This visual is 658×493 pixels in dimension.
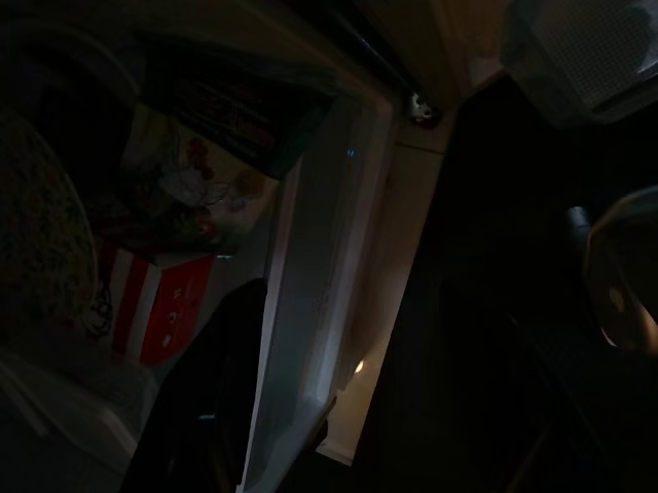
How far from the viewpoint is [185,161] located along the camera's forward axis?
321mm

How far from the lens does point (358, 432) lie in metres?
0.833

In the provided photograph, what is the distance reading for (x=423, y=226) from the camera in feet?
2.524

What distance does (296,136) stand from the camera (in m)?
0.326

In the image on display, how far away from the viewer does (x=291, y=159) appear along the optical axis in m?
0.334

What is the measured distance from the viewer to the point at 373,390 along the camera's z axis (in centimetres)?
82.1

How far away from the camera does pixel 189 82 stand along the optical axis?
328 millimetres
